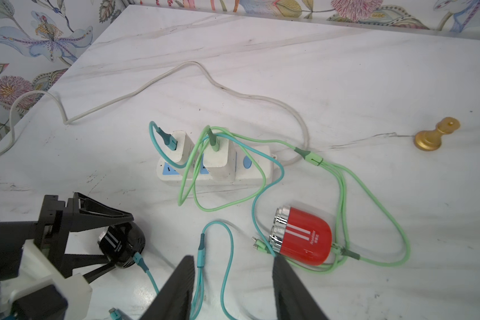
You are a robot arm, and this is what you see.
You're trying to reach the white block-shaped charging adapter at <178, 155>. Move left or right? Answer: left
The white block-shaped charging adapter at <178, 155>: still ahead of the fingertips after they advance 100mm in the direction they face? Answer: Yep
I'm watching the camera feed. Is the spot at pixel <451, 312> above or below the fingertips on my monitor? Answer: Below
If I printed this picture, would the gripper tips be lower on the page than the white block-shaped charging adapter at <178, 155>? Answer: Yep
